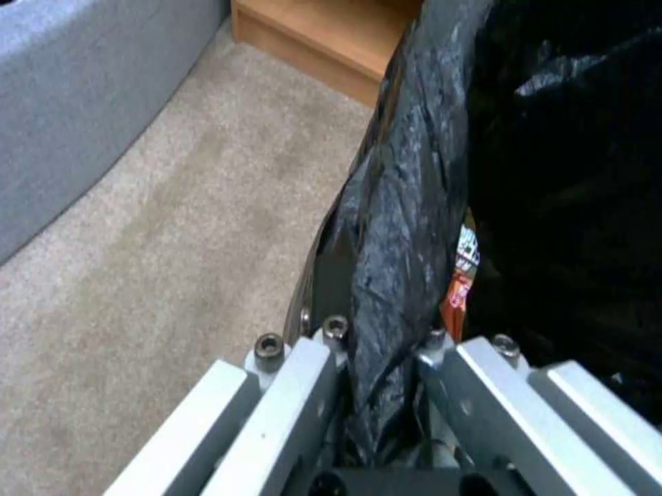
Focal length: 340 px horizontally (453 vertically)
[request] So how far away from us is the surface at (69,135) in this picture?
[reply] Approx. 17.0 inches
[request] Determine the distance from the surface at (426,344) to the surface at (238,302).
[reply] Approx. 15.1 inches
[request] Depth check: which is nearer the camera, the surface at (179,140) or the surface at (119,47)?
[reply] The surface at (119,47)
[request] Which of these two is further from the camera: the surface at (426,344), the surface at (187,26)?
[reply] The surface at (187,26)
[request] I need to know: is the surface at (238,302) nearer the camera than the surface at (285,381) is? Return a boolean.
[reply] False
[request] I want to know how far the surface at (179,140) is from the surface at (187,26).
[reply] Approx. 6.3 inches
